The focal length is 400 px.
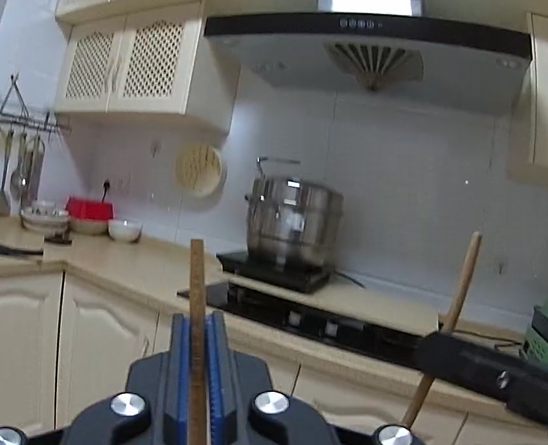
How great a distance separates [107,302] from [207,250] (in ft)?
1.929

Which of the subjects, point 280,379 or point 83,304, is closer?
point 280,379

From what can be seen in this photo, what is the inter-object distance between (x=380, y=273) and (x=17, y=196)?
150.6 cm

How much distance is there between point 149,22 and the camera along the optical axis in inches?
53.28

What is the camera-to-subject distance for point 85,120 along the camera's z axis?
172.8 cm

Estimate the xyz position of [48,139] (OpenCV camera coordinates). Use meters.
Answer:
(-1.007, -0.386, 1.572)

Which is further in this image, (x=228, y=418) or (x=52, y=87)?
(x=52, y=87)

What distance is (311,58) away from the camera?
3.925ft

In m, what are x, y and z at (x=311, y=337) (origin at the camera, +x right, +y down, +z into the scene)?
(0.099, 0.277, 0.948)

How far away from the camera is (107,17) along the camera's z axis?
4.729 ft

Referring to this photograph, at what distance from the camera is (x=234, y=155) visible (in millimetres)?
1569

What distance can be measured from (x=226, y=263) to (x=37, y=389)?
0.805 m

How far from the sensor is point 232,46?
3.684ft

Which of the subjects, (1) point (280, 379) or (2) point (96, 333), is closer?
(1) point (280, 379)

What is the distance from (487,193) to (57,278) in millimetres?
1453

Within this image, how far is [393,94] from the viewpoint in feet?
4.418

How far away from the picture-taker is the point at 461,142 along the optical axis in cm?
126.3
